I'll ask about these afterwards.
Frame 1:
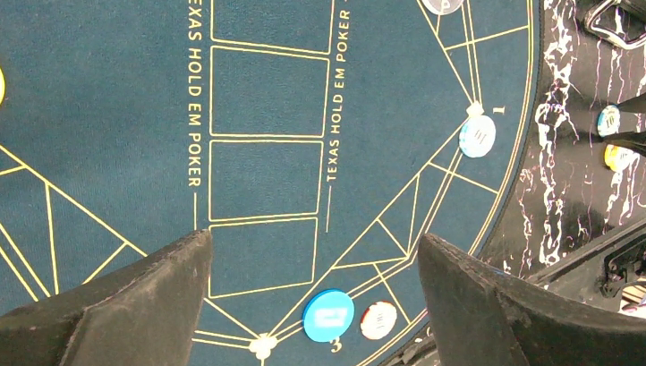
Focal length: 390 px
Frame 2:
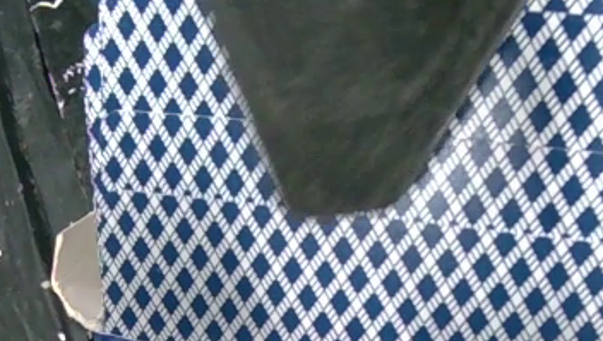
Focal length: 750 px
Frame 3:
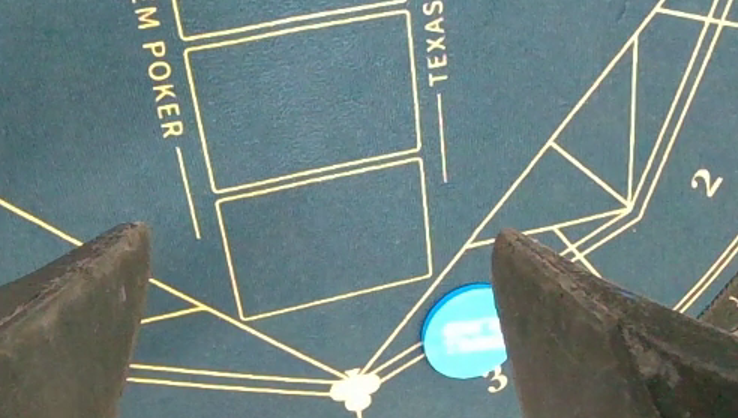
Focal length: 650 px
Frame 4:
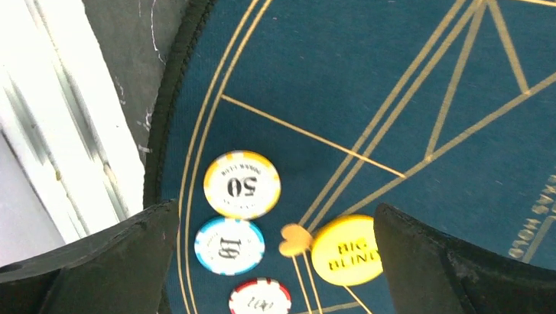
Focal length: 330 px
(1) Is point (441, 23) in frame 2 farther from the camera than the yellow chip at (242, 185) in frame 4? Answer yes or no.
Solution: no
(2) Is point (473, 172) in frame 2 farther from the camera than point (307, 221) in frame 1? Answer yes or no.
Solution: no
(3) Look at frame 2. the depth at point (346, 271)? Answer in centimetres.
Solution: 8.2 cm
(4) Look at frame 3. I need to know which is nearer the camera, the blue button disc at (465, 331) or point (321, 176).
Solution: point (321, 176)
